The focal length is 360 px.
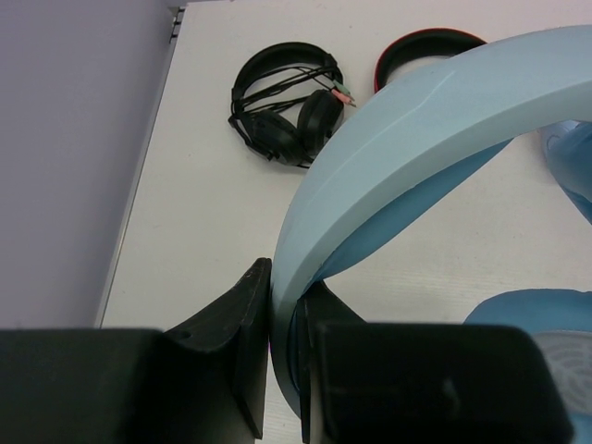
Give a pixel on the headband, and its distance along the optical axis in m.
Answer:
(415, 120), 0.080 m

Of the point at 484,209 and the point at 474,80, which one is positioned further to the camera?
the point at 484,209

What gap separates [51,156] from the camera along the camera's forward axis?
0.47 m

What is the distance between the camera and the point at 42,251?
466mm

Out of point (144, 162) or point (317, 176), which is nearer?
point (317, 176)

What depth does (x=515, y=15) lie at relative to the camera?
51.7 centimetres

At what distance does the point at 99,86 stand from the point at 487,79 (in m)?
0.60

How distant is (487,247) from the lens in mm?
441

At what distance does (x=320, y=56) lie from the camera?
0.53m

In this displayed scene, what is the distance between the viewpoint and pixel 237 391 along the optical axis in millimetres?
64

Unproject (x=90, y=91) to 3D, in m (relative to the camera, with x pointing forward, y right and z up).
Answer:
(0.519, -0.303, 0.197)

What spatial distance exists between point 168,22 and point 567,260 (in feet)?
2.45

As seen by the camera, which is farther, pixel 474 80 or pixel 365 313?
pixel 365 313

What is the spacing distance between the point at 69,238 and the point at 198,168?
205 millimetres

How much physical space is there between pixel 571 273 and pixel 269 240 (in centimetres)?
36.8

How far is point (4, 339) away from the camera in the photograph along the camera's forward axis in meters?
0.03

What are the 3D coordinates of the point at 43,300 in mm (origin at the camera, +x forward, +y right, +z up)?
(473, -338, -97)

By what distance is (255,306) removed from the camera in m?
0.09
